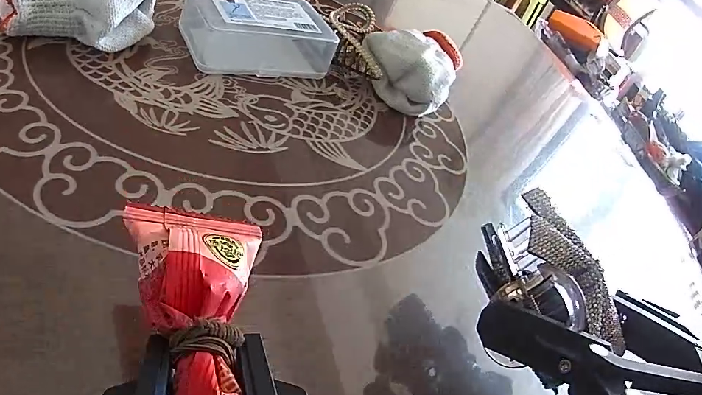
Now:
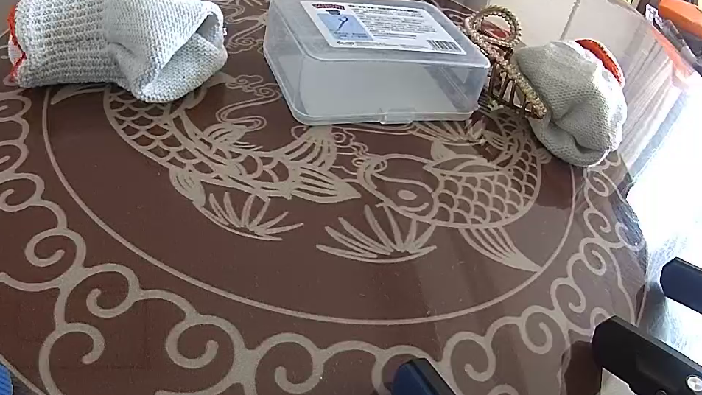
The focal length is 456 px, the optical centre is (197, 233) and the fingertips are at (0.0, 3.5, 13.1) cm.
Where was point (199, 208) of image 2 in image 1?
[134, 115]
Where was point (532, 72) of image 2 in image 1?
[376, 49]
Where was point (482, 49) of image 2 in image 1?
[338, 32]
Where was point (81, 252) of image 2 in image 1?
[57, 135]
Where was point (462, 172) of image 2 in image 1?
[313, 109]
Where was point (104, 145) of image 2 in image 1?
[68, 76]
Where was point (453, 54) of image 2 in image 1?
[312, 32]
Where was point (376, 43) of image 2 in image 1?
[256, 22]
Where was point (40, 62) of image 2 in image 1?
[26, 17]
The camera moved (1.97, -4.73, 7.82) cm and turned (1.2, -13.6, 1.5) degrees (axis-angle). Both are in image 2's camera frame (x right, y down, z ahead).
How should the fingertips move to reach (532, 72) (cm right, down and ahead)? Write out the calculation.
Same point in image 1: (376, 49)
Lens distortion: too large to triangulate
Depth ≈ 16.6 cm
Right of the camera ≈ 16.3 cm
Down from the camera ≈ -7.8 cm
From the fingertips = (right, down, depth) - fingertips = (16.3, -7.8, 16.6) - (0.0, 3.5, 13.1) = (16.3, -11.3, 3.5) cm
Between the fingers? no
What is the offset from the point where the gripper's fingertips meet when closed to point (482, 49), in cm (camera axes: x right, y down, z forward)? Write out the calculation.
Same point in image 1: (338, 32)
Lens distortion: too large to triangulate
Depth ≈ 17.7 cm
Right of the camera ≈ 13.9 cm
Down from the camera ≈ -9.0 cm
From the fingertips = (right, down, depth) - fingertips = (13.9, -9.0, 17.7) - (0.0, 3.5, 13.1) = (13.9, -12.5, 4.6) cm
Between the fingers? no
